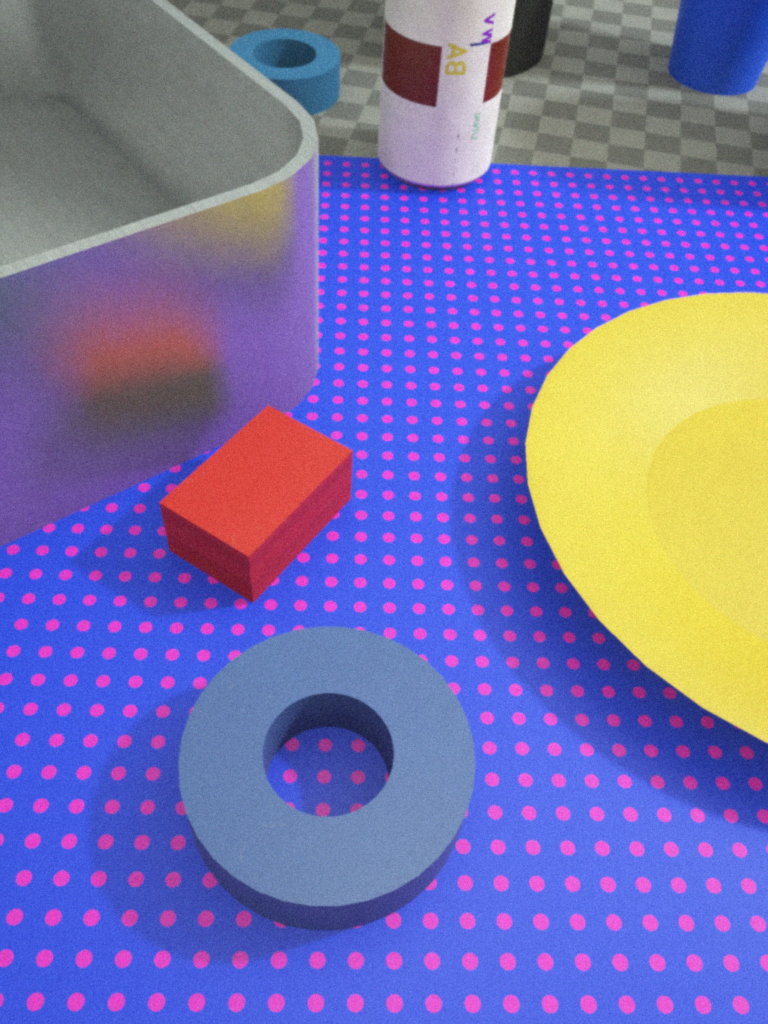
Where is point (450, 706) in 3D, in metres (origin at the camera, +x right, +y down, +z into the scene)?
(0.017, 0.049, 0.232)

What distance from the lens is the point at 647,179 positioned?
1.427ft

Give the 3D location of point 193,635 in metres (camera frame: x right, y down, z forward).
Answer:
(-0.055, 0.036, 0.263)

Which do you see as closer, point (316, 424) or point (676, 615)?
point (676, 615)

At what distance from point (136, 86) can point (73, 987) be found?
32.3cm

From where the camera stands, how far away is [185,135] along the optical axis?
350mm

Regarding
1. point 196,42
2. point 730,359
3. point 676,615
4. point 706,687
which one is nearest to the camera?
point 706,687

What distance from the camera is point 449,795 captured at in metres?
0.217

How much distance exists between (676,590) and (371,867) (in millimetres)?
127

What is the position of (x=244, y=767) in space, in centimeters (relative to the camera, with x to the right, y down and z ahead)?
(-3.3, 6.1, 21.9)

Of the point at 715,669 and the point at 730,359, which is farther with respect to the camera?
the point at 730,359

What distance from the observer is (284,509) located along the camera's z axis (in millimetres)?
265

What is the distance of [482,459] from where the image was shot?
0.313m

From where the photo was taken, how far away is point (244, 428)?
11.19 inches

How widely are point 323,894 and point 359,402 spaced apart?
17.7cm

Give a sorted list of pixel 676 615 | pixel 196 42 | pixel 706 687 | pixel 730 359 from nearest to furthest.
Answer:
pixel 706 687 → pixel 676 615 → pixel 196 42 → pixel 730 359

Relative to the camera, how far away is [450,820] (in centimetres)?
21.3

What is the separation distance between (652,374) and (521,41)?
253mm

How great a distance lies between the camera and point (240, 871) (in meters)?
0.203

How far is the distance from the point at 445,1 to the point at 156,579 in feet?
0.815

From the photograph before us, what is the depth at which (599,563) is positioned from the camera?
0.268 m

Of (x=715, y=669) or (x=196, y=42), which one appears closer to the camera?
(x=715, y=669)

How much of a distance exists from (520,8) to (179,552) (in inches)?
14.00
